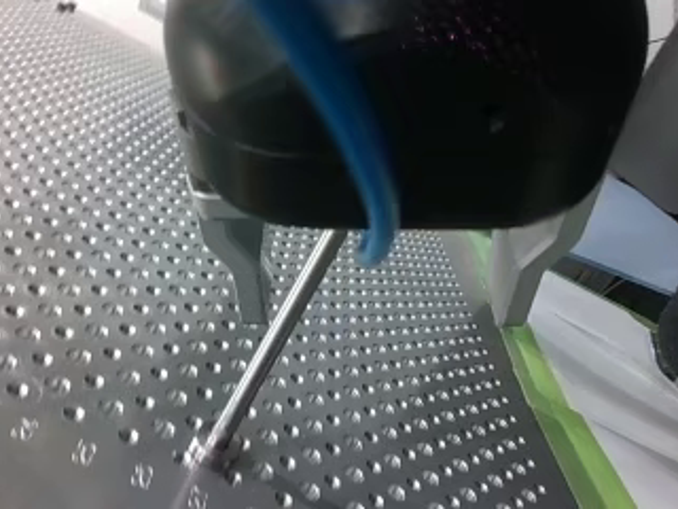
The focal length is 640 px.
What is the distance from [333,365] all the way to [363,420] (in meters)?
0.04

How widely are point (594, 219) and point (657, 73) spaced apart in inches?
21.51

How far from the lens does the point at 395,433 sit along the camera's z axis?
12.22 inches

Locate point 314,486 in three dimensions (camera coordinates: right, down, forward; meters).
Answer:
(-0.009, 0.090, 0.247)

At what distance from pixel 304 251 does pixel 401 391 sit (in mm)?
148

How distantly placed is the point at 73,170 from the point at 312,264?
9.39 inches

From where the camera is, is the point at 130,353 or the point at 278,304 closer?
the point at 130,353

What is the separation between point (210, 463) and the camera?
0.23 metres

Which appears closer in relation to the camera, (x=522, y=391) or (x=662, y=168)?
(x=522, y=391)

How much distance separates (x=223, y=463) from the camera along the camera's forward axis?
0.768ft

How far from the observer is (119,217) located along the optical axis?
0.36 m

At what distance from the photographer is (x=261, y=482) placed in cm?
23.5

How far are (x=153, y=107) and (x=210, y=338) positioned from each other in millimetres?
350

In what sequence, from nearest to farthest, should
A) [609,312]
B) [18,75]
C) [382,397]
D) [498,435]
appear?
[382,397] → [498,435] → [18,75] → [609,312]

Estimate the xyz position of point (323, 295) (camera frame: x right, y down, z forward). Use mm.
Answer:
(-10, 26, 408)

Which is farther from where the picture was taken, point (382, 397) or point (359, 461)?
point (382, 397)

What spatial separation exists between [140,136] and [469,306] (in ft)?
0.97

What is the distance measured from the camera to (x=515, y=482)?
32.4 cm

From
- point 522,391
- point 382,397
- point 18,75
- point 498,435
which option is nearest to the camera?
point 382,397

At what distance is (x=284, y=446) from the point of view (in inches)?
10.21

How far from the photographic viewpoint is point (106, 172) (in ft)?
1.34

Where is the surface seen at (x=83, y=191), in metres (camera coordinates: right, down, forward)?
(-0.146, -0.036, 0.369)

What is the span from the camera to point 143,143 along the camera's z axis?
49.0 cm
